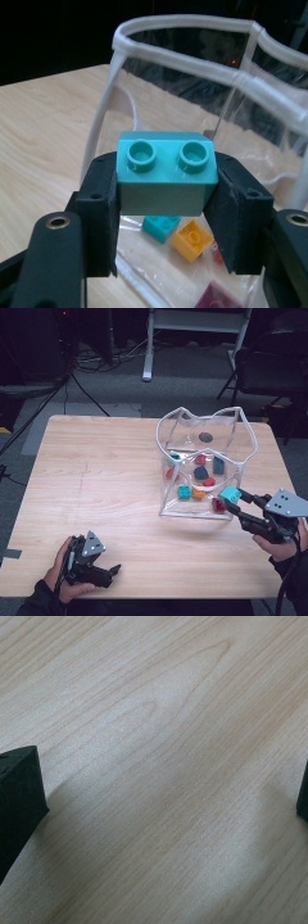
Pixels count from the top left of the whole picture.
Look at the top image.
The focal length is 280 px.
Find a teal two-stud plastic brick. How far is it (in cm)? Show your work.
Pixel: (166, 173)
Edges: (117, 173), (216, 173)
Size in the image = 216 - 117 = 99 px
Actual size: about 3.2 cm
Distance = focal length * actual size / size in the image = 280 * 3.2 / 99 = 9.1 cm
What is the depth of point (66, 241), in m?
0.061
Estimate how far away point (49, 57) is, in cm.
143.6
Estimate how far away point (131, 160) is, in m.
0.088
